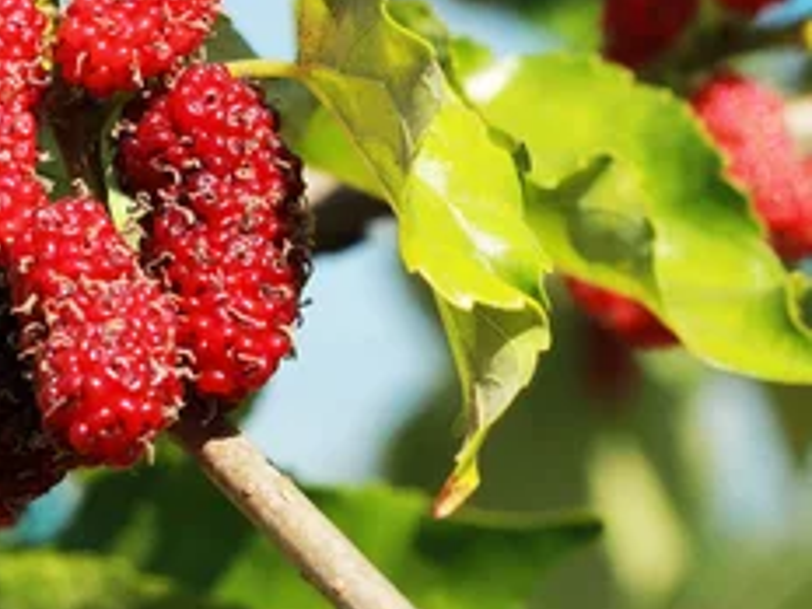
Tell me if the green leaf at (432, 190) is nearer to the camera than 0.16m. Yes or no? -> No
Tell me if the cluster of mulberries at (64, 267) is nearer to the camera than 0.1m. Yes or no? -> No
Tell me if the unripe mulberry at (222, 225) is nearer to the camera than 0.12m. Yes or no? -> No
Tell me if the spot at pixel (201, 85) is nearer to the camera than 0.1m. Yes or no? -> No
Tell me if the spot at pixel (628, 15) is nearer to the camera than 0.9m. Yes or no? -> Yes
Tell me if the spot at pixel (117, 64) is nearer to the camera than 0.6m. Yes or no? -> Yes
